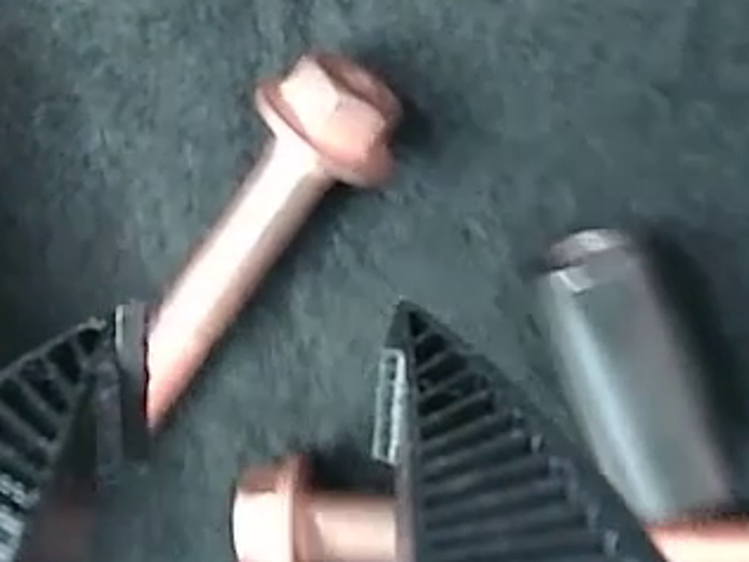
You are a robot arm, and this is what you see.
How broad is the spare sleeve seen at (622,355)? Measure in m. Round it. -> around 0.02 m
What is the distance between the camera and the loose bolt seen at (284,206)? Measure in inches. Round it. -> around 6 in
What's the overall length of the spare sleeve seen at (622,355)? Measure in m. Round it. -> around 0.04 m
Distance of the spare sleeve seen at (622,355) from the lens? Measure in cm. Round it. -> around 14 cm
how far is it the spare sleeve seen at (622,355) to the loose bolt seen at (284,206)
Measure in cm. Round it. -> around 5 cm
